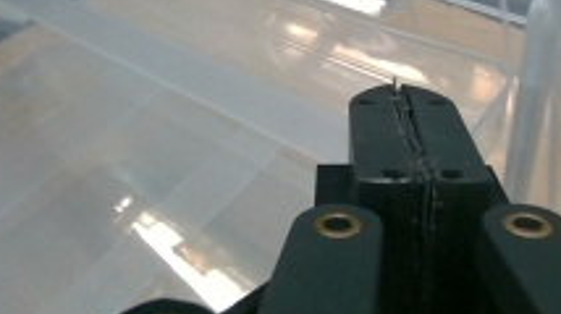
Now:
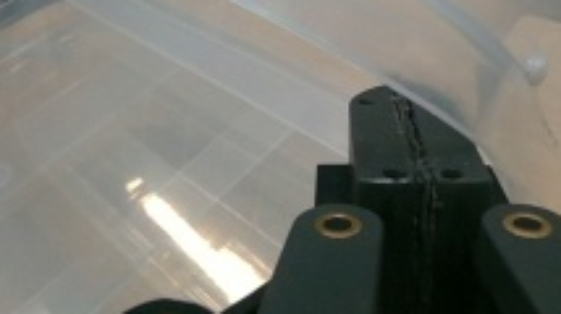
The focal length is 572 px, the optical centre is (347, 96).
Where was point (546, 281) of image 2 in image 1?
on the gripper
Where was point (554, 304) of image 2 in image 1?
on the gripper
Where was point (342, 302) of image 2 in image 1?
on the gripper
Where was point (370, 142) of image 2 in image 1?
on the gripper
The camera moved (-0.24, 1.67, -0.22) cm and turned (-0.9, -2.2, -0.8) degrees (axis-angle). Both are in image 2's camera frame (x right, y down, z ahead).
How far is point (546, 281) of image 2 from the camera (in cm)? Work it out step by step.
Match in image 1: it moves with the camera, so can't triangulate
Estimated depth ≈ 6.3 cm
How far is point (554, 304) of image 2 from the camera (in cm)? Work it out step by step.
Match in image 1: it moves with the camera, so can't triangulate
Estimated depth ≈ 5.9 cm
